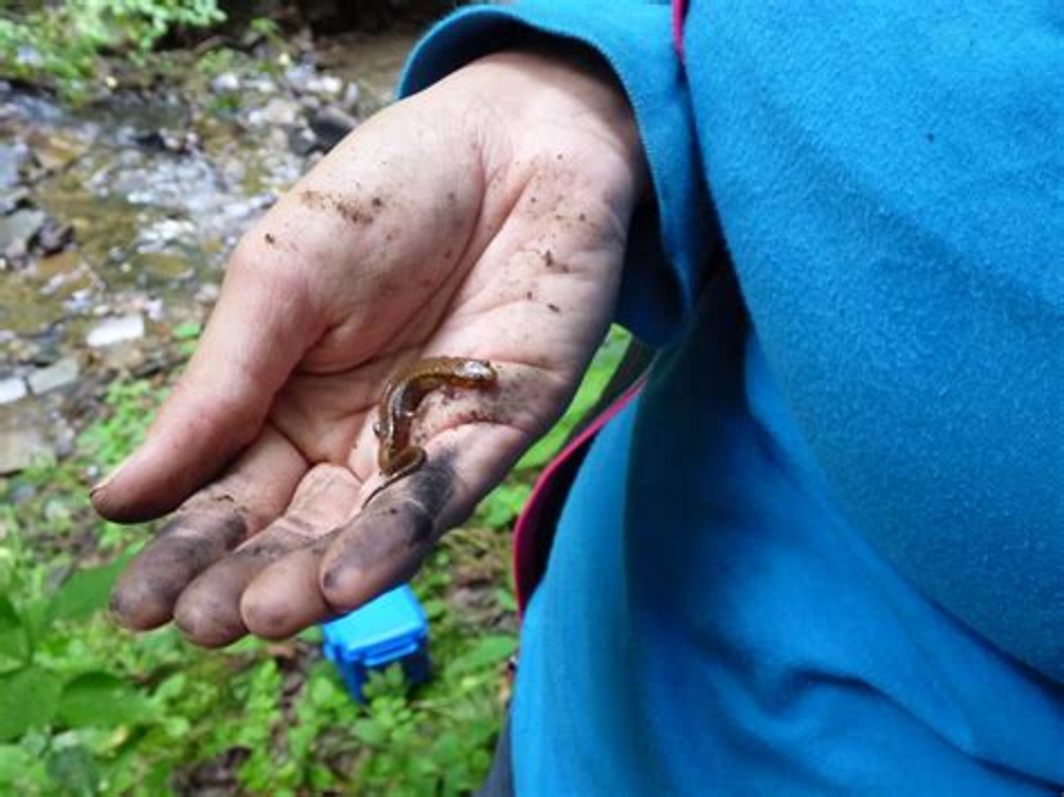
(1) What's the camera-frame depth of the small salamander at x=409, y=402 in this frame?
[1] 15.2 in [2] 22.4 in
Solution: 1
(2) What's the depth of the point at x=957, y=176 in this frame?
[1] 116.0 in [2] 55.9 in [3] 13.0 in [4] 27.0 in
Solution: 3
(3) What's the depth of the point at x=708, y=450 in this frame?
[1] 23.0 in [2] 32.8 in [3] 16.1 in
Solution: 3
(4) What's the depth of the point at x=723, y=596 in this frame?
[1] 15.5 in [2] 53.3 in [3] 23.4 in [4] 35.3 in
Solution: 1
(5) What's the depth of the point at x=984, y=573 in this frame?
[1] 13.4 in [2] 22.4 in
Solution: 1
